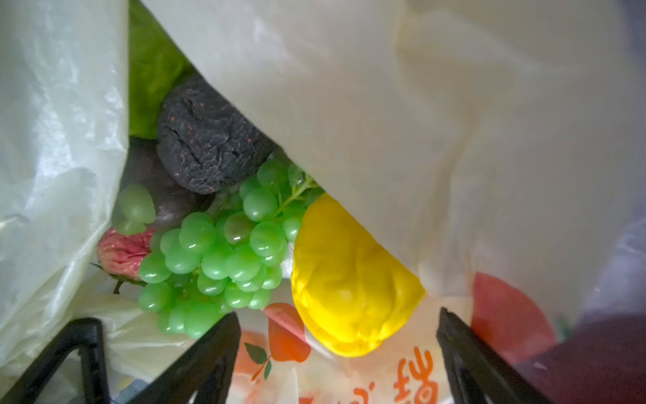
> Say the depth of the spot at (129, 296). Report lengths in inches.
6.4 inches
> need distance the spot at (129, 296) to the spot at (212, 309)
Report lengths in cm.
7.4 centimeters
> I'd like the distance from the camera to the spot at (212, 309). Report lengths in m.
0.144 meters
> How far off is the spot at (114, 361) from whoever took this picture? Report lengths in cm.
14.8 centimeters
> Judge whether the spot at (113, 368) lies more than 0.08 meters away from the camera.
yes
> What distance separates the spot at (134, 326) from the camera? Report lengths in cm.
15.4 centimeters
